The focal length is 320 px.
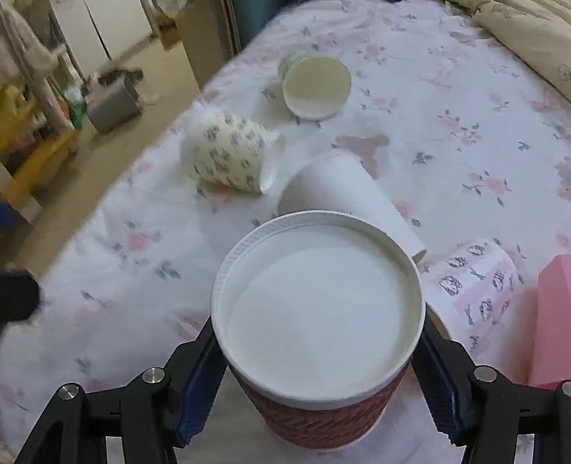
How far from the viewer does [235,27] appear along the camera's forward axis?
43.3cm

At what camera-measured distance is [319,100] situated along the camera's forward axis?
0.994 feet

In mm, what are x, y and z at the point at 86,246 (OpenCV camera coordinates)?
(-183, 13, 249)

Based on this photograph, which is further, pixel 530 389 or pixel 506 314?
pixel 506 314

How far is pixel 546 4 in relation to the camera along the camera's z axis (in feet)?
1.113

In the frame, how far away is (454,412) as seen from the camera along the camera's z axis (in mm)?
60

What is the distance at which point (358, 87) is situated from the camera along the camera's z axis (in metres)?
0.338

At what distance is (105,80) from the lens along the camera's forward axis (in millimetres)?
1538

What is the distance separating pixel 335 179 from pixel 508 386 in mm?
142

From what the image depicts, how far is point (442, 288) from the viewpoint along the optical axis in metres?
0.142

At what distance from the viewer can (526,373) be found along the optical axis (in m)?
0.148

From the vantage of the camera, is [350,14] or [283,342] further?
[350,14]

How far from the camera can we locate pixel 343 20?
0.443 meters

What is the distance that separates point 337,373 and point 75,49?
250.0 centimetres

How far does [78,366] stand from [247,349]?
0.650ft

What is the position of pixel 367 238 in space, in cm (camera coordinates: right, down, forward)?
(2.4, 0.2, 9.2)

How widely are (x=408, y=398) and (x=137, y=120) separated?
1527mm

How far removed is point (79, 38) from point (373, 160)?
2.390 meters

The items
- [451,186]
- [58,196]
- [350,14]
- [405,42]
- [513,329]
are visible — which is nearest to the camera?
[513,329]

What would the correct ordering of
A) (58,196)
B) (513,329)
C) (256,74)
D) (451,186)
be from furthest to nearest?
(58,196) → (256,74) → (451,186) → (513,329)

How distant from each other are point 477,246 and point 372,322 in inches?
4.90

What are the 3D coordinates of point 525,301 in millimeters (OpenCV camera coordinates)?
(172, 52, 177)

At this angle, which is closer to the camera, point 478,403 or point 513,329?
point 478,403
